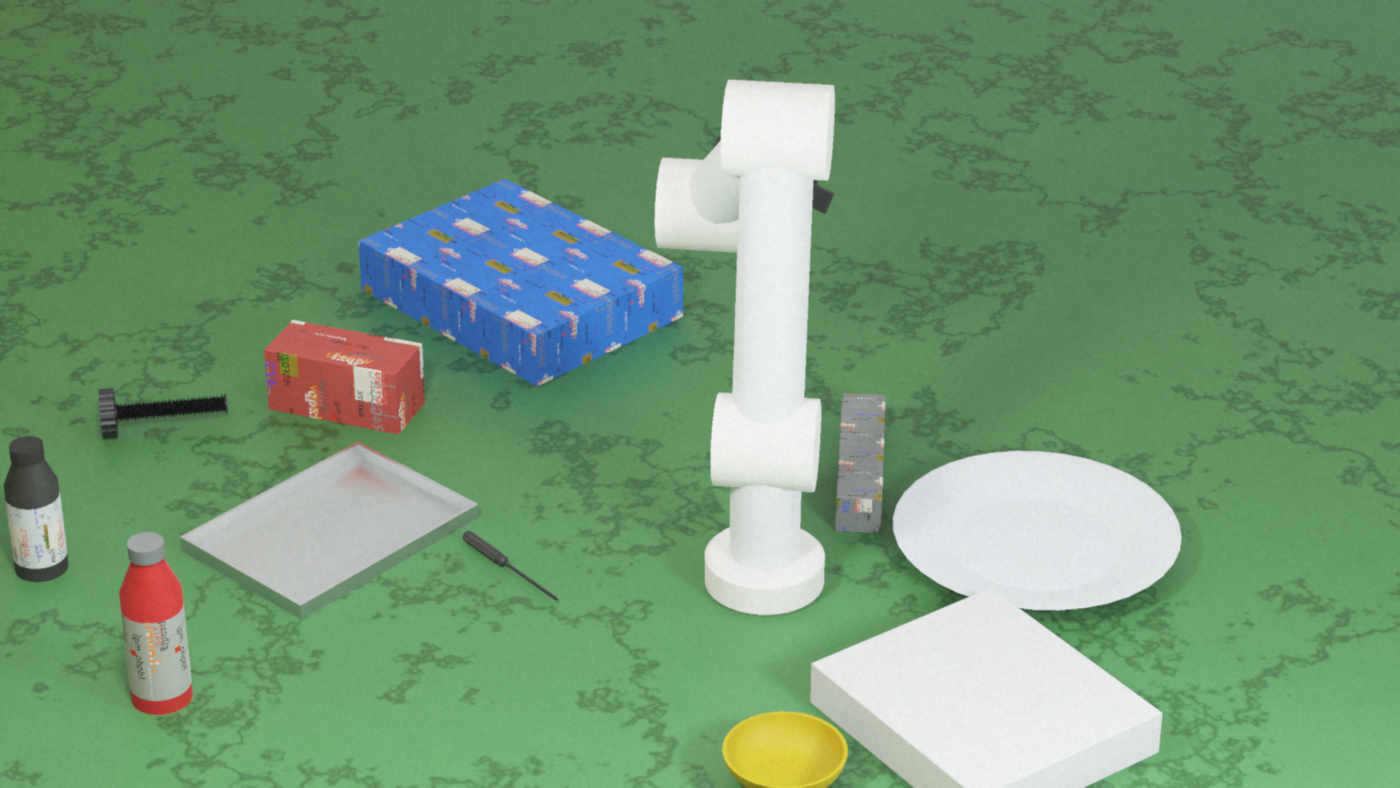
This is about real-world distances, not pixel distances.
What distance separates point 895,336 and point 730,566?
50.0cm

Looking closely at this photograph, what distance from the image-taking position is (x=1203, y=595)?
2.782m

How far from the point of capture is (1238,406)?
3.060 m

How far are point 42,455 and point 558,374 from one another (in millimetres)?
570

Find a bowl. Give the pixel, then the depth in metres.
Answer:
(785, 751), 2.578 metres

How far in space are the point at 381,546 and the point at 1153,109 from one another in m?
1.232

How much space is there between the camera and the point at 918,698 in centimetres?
258.0

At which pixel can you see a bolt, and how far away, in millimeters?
[151,409], 2999 millimeters

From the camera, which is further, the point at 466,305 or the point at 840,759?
the point at 466,305

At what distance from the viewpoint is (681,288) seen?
10.472ft

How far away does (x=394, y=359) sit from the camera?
9.847 ft

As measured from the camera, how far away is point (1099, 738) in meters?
2.534

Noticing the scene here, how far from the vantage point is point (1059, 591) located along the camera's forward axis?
2.778 meters

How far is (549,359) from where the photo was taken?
308.8 centimetres

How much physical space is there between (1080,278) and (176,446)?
965 millimetres

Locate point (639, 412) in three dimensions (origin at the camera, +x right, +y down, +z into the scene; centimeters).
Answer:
(-5.9, 1.8, 304.9)

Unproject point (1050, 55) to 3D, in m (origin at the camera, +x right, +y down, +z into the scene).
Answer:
(0.423, -0.408, 3.759)

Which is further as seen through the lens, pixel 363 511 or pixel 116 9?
pixel 116 9

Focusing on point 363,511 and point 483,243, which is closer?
point 363,511
